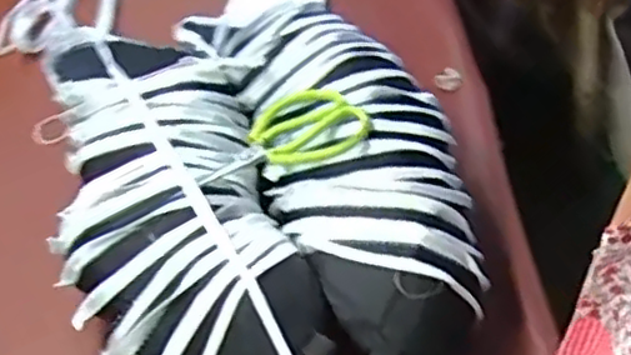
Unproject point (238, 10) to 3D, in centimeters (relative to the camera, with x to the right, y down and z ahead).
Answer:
(-10.9, -23.4, 107.7)

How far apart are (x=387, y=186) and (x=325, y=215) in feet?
0.20

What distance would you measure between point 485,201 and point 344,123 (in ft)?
0.78

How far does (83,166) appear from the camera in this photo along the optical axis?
2.487 feet

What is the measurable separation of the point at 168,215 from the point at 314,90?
0.19 meters

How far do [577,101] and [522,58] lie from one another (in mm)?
152

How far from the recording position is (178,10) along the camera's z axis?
1153 mm

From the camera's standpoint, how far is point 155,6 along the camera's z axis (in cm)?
113.4

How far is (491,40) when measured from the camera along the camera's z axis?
1.54 meters

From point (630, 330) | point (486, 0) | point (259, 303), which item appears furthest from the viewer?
point (486, 0)

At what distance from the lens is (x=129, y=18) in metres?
1.09

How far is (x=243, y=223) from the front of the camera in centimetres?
66.4

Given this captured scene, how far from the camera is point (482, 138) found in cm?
92.4

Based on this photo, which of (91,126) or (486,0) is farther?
(486,0)

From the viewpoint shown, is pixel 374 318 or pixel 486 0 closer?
pixel 374 318

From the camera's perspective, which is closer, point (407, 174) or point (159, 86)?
point (407, 174)

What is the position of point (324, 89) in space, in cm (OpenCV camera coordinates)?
(0.8, -8.5, 74.9)

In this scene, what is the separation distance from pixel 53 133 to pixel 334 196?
0.49 metres

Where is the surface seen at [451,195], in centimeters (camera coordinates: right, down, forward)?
(12.3, 1.6, 70.6)

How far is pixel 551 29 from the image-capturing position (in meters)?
1.56

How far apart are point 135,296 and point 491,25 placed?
43.73 inches

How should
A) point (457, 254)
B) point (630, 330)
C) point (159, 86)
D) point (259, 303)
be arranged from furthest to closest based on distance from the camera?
point (159, 86), point (457, 254), point (259, 303), point (630, 330)

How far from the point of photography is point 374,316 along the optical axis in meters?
0.63
